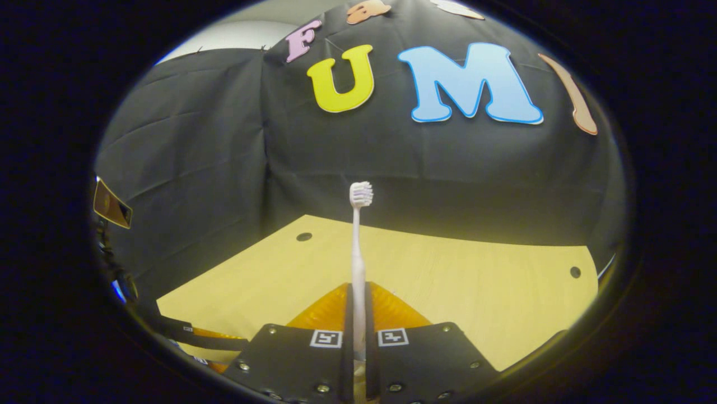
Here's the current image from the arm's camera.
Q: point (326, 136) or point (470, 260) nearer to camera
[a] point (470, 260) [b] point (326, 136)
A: [a]
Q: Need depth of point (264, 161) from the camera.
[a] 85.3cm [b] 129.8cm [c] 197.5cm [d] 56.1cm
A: [a]
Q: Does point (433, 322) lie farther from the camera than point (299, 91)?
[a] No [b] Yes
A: [a]
